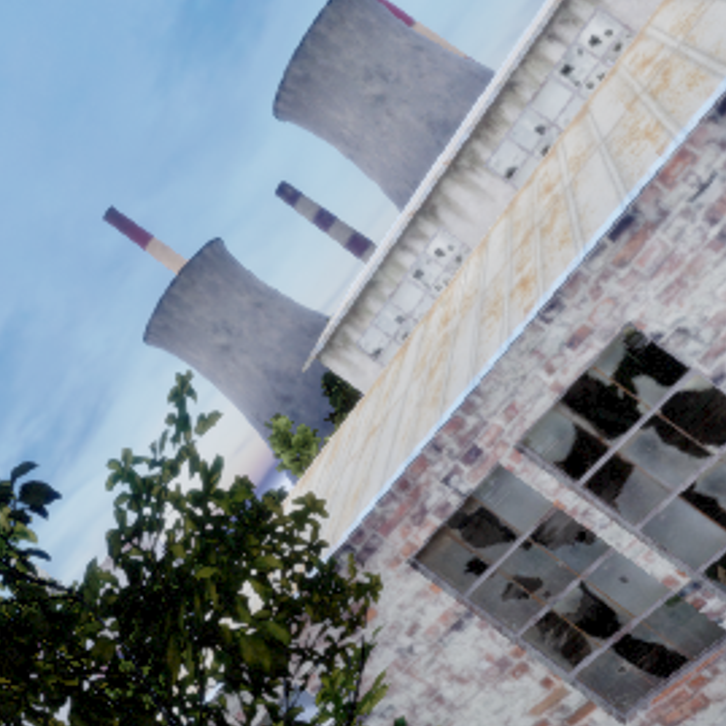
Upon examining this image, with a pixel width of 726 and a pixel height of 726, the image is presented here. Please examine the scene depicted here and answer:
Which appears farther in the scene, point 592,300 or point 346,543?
point 346,543

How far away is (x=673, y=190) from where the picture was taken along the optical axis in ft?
27.0

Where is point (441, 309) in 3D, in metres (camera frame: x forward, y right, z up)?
(14.16, 1.16, 0.77)

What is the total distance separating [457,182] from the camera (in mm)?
30894

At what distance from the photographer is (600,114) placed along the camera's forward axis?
475 inches

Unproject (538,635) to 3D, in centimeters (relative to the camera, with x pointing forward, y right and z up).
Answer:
(1730, 342, -554)

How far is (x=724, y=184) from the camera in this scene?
26.6ft

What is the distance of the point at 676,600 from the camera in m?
10.1

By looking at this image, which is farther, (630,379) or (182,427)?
(630,379)

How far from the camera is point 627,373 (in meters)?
21.0

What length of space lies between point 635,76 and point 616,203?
376 cm

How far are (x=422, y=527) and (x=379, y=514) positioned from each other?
0.52 metres

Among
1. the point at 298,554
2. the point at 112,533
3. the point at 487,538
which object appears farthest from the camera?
the point at 487,538

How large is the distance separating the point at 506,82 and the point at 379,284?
790cm

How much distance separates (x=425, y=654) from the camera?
10481 mm

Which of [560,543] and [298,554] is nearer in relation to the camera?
[298,554]

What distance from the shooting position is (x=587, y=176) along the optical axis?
10401 millimetres

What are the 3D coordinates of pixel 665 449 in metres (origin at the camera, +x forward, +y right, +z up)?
(18.60, 6.11, -1.92)

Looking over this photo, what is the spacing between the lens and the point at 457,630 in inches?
404

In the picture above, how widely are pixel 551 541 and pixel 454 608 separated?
11165 millimetres

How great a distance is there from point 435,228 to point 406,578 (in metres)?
22.6

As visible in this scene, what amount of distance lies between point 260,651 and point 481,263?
9810 mm

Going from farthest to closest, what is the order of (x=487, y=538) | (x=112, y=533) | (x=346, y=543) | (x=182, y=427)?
(x=487, y=538)
(x=346, y=543)
(x=112, y=533)
(x=182, y=427)
